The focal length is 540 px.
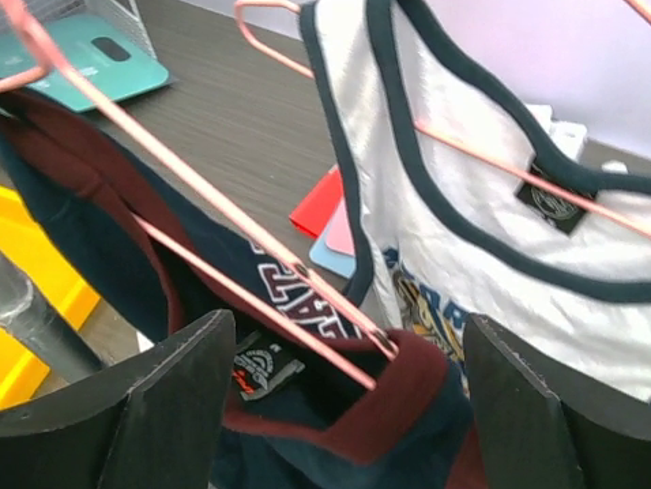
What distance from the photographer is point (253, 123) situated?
0.78m

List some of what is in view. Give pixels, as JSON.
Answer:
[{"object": "maroon ribbed neckline", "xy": [388, 428]}]

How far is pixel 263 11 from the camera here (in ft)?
2.89

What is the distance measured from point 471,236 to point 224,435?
29.5cm

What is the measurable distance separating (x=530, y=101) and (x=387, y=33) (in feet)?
1.92

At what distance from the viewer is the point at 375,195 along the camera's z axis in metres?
0.36

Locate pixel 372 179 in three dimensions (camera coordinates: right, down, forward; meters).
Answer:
(0.031, -0.043, 0.349)

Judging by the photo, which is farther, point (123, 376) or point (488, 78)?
point (488, 78)

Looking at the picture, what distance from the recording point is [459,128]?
288 millimetres

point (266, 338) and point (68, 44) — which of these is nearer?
point (266, 338)

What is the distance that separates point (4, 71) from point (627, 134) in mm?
877

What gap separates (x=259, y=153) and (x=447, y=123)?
48.8 cm

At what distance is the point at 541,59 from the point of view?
2.324 feet

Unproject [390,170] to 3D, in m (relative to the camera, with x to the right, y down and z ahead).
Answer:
(0.041, -0.046, 0.332)

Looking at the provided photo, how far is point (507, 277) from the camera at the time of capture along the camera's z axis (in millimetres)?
338

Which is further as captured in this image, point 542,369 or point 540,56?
point 540,56

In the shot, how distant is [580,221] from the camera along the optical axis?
27.3 centimetres

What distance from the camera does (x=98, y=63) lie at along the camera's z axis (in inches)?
32.16
